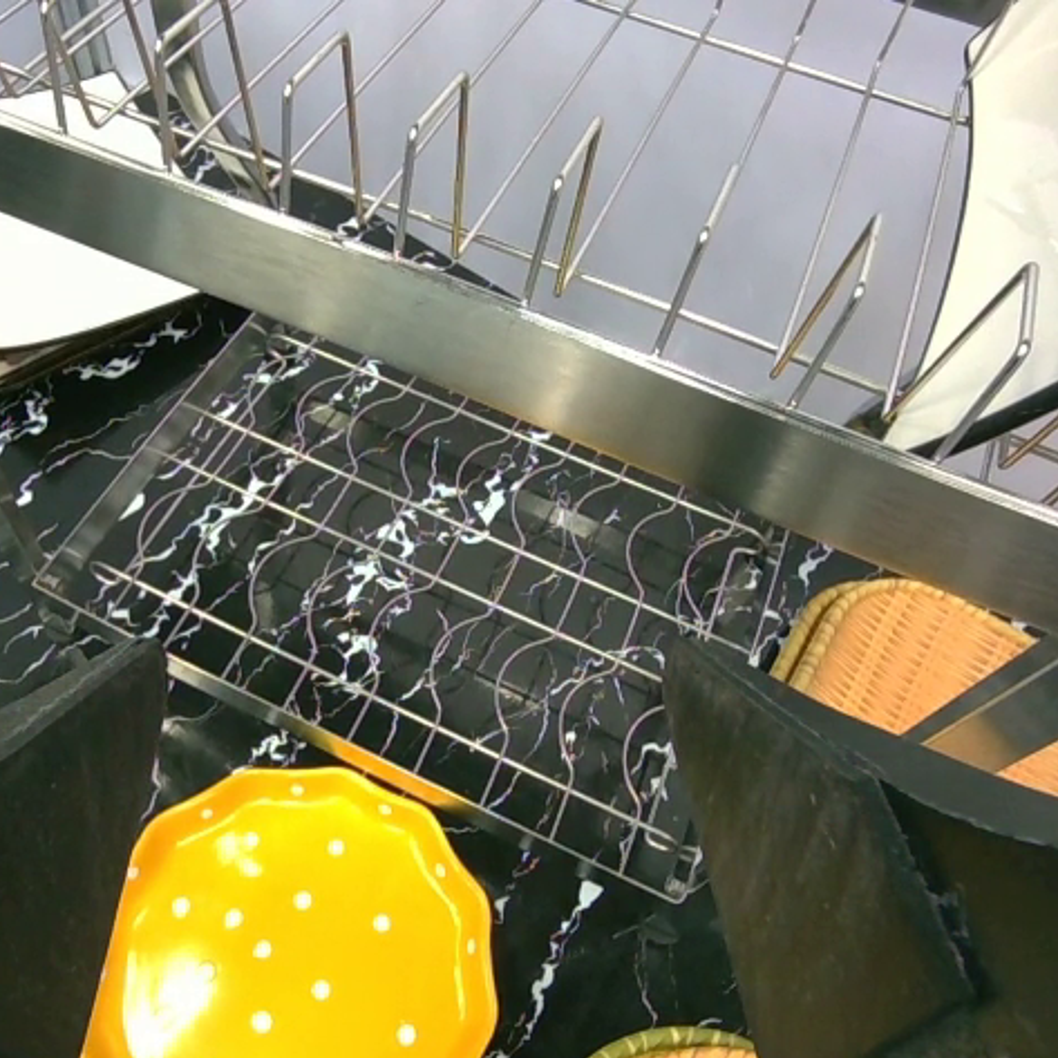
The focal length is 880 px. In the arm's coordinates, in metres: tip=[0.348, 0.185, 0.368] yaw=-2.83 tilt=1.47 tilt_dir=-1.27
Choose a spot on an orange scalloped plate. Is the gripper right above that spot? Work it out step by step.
Orange scalloped plate: at (307, 927)
Spot straight below the gripper: (366, 968)
Gap right in the picture ≈ -0.029 m
Gap up in the picture ≈ 0.019 m
Picture right, in the arm's axes = (cos(yaw), sin(yaw)) = (cos(-2.83), sin(-2.83)) = (-0.952, -0.307)
Picture up, in the arm's axes = (-sin(yaw), cos(yaw)) = (0.307, -0.952)
Move = gap right × picture right + gap up × picture up = -0.029 × (-0.952, -0.307) + 0.019 × (0.307, -0.952) = (0.033, -0.009) m
Target = tip + move = (0.348, 0.185) + (0.033, -0.009) = (0.381, 0.176) m
Distance to move = √(0.033² + (-0.009)²) = 0.034 m
Lined up (within 0.02 m)? 0.034 ≥ 0.02, so no
